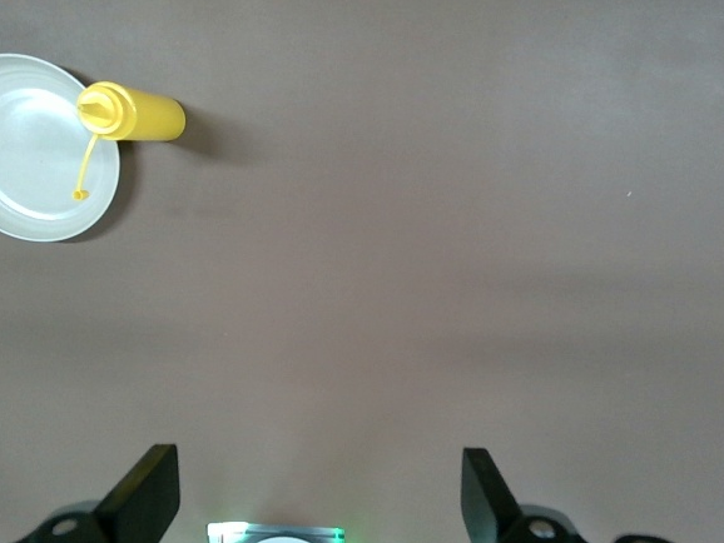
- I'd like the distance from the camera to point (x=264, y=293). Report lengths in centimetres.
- Point (x=264, y=293) has a depth from the camera of 59.4 cm.
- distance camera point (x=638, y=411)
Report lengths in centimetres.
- Measured from the camera, point (x=638, y=411) is 64.0 cm away.
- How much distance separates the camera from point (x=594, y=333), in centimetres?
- The camera depth at point (x=594, y=333) is 61.2 cm.
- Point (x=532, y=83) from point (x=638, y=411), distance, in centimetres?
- The distance separating point (x=532, y=83) and point (x=638, y=411) is roughly 44.5 cm.
